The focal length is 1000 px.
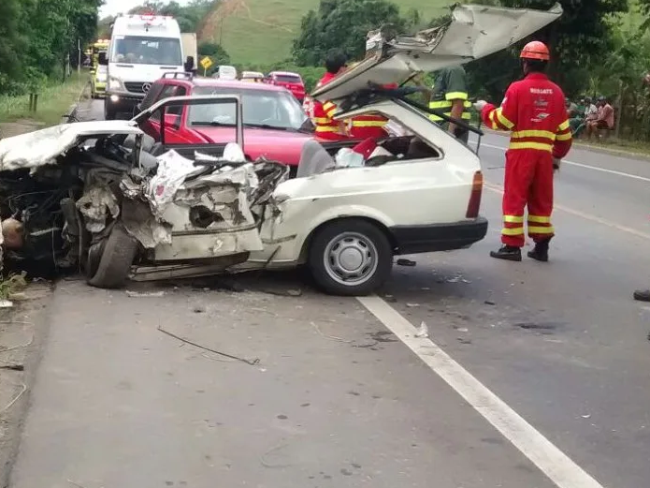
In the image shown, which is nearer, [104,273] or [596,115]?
[104,273]

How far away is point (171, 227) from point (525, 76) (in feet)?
11.4

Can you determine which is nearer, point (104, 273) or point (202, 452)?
point (202, 452)

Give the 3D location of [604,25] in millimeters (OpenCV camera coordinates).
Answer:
(9245, -7207, 33022)

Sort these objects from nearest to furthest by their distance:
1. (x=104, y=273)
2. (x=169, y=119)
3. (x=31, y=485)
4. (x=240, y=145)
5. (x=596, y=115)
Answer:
(x=31, y=485) < (x=104, y=273) < (x=240, y=145) < (x=169, y=119) < (x=596, y=115)

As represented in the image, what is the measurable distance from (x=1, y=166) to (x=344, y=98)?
263 centimetres

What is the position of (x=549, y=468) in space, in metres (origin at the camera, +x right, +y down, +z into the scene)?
(0.95, 0.95, 4.24)

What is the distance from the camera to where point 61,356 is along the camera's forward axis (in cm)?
569

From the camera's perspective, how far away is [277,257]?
7.32 metres

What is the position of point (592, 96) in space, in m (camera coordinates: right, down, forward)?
(9.24, -5.07, 34.51)

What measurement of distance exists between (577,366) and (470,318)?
1203 millimetres

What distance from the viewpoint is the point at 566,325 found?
22.2ft

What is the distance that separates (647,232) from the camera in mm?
10813

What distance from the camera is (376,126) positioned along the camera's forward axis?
9.19 m

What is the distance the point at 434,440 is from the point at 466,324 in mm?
2277

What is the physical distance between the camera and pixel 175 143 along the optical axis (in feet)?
31.8

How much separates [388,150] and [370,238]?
1.09 metres

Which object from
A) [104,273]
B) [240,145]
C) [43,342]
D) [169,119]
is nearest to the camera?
[43,342]

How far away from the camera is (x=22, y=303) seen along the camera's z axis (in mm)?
6980

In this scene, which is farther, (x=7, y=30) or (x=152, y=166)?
(x=7, y=30)

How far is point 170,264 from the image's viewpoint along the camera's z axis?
7.28 m

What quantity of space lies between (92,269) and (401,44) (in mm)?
2778

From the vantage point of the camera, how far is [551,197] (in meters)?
8.83
